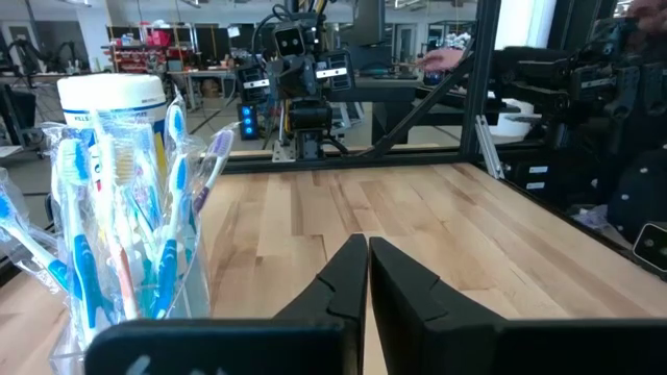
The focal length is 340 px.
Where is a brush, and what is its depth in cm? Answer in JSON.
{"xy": [221, 147], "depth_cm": 34.9}
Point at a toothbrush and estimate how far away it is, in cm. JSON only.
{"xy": [73, 156], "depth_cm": 21.9}
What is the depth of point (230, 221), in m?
0.530
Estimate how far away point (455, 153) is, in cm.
80.0
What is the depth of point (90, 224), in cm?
22.5
